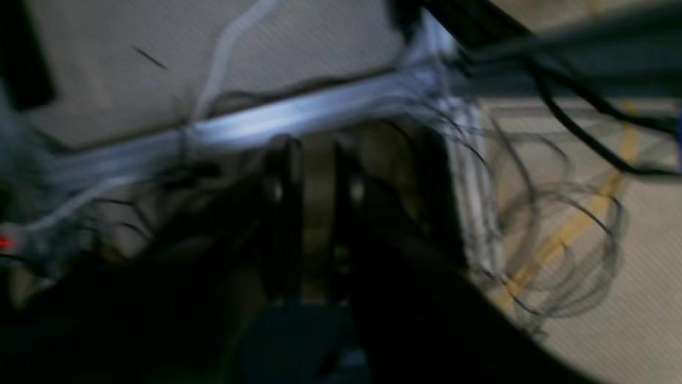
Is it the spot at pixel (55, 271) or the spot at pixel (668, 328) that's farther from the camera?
the spot at pixel (668, 328)
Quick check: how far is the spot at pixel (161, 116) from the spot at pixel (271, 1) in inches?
about 11.7 inches
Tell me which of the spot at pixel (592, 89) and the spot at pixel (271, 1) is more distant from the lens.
the spot at pixel (271, 1)
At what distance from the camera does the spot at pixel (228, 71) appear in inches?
about 28.3 inches
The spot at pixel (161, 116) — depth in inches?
about 28.8 inches
